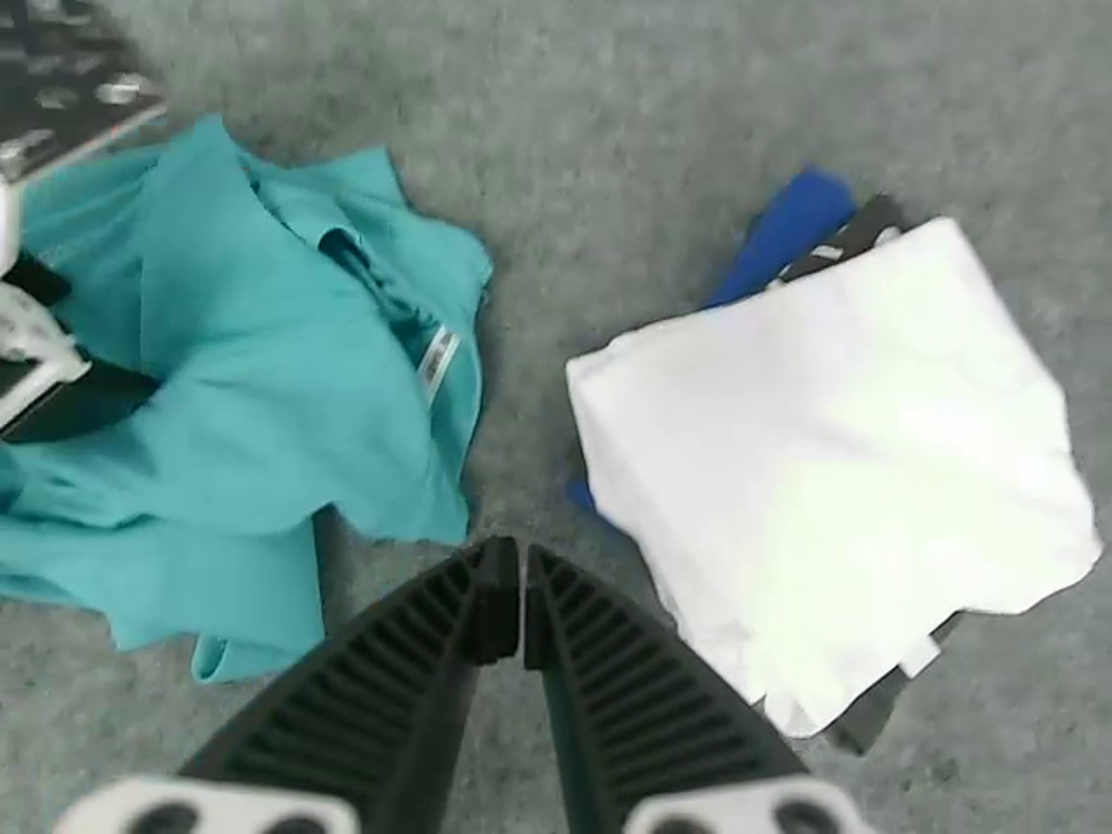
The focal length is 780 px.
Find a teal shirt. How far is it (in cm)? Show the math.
Position in the image: (228, 400)
Edge pixels: (213, 682), (269, 162)
Size in the image = √((269 − 213)² + (682 − 162)²) = 523 px
Actual size ≈ 18.6 cm
Depth = focal length × actual size / size in the image = 780 × 18.6 / 523 = 27.7 cm
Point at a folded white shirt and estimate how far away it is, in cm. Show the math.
Position in the image: (834, 471)
Edge pixels: (660, 599), (1012, 320)
Size in the image = √((1012 − 660)² + (599 − 320)²) = 449 px
Actual size ≈ 16.8 cm
Depth = focal length × actual size / size in the image = 780 × 16.8 / 449 = 29.2 cm
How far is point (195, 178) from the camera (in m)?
0.263
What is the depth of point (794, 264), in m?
0.303
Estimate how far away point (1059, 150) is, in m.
0.372
